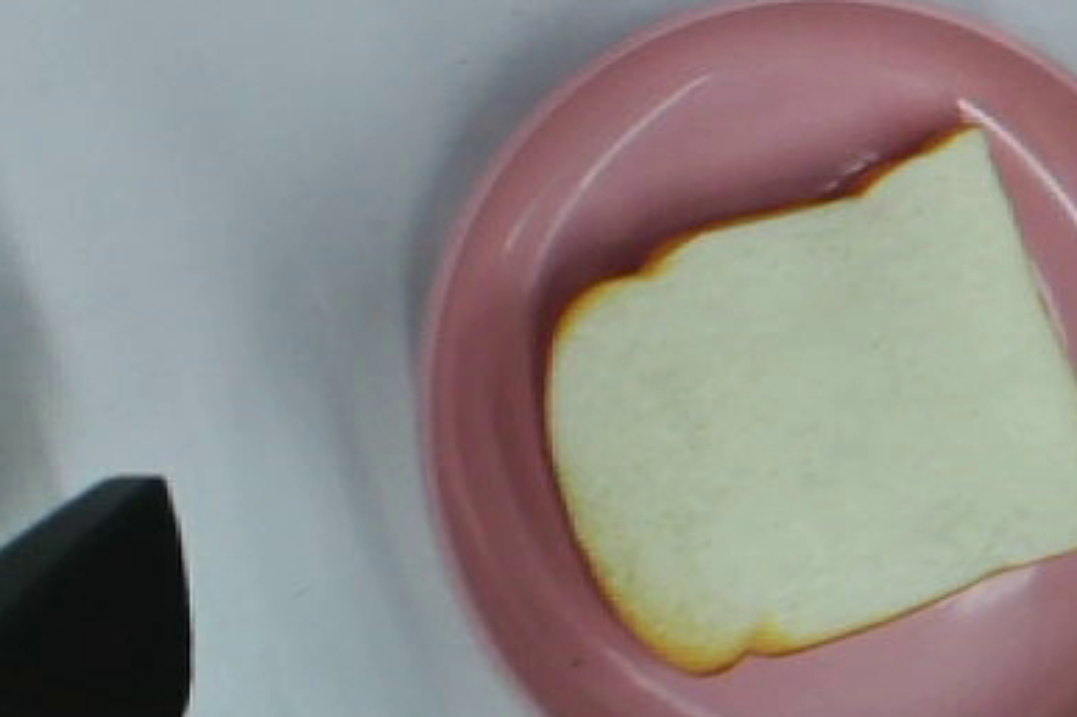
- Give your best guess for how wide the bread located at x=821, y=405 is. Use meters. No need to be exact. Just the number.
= 0.13
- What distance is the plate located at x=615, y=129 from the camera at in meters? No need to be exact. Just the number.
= 0.34
